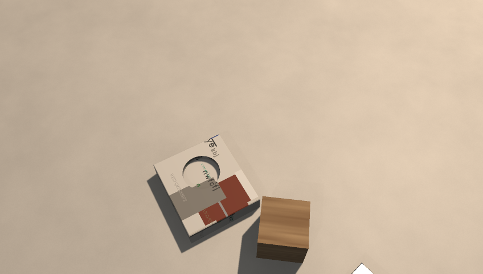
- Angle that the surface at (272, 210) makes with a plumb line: 90°
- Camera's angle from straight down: 33°
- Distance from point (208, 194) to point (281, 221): 7 cm
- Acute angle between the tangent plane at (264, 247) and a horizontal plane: 90°
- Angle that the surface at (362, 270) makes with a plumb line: 90°
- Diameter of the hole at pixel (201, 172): 3 cm
